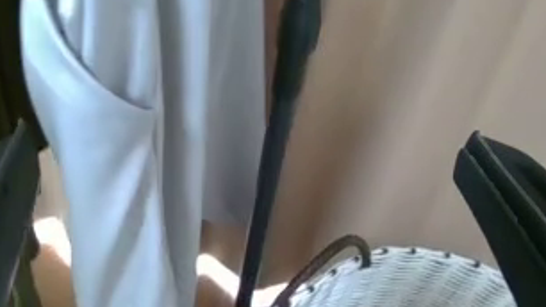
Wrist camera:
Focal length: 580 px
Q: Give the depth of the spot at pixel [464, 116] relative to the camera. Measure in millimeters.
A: 836
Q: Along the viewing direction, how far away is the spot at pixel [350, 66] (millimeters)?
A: 812
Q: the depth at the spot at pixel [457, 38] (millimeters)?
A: 774
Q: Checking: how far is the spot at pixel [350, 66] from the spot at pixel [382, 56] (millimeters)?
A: 44
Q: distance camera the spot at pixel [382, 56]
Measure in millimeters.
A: 799
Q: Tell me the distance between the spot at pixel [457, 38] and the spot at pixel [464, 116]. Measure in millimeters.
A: 118
